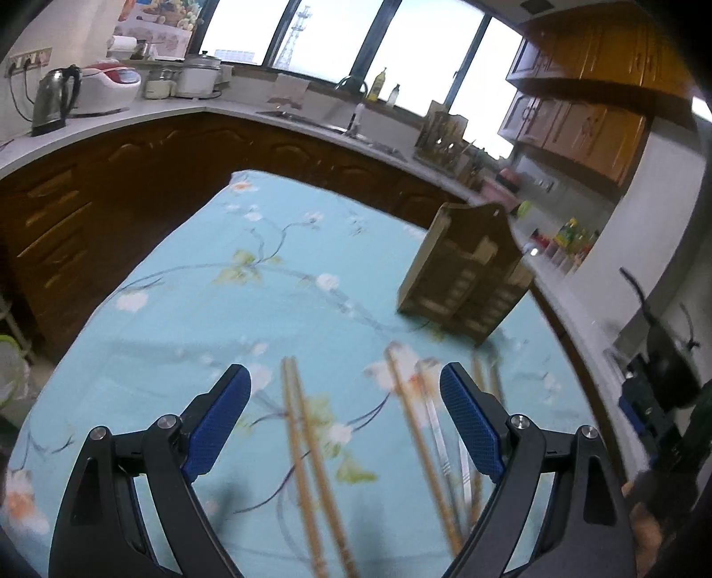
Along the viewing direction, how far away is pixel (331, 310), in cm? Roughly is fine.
~32 cm
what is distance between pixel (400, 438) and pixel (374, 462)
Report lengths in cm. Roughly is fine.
~4 cm
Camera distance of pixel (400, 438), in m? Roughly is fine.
~0.22 m
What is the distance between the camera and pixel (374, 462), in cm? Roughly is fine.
~19 cm
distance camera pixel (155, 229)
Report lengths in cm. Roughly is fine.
~110 cm
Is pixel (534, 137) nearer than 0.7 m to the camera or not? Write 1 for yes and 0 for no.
0
